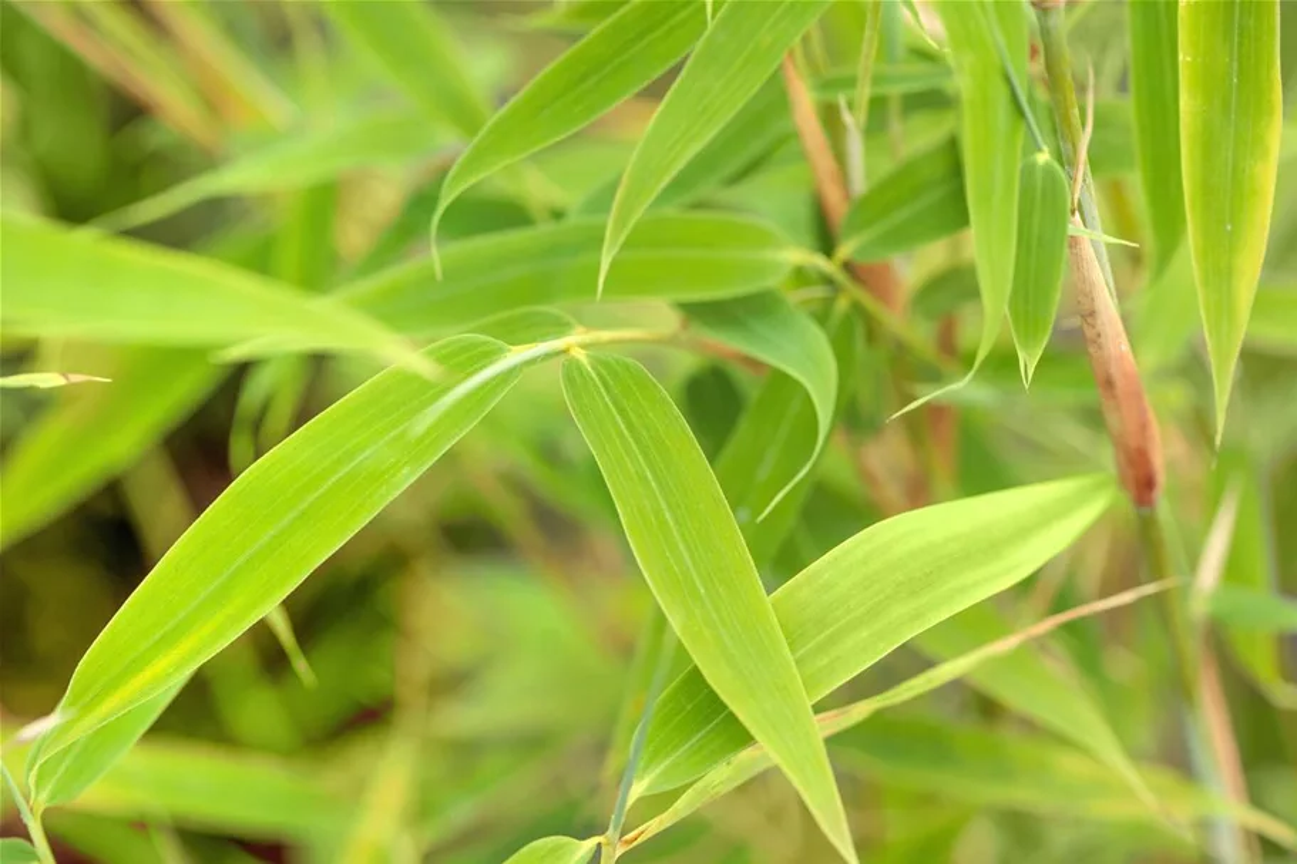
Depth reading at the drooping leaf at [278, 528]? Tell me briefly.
23.0 cm.
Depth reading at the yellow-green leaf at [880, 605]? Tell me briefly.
24.4 cm.
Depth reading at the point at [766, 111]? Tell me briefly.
29.5 cm.
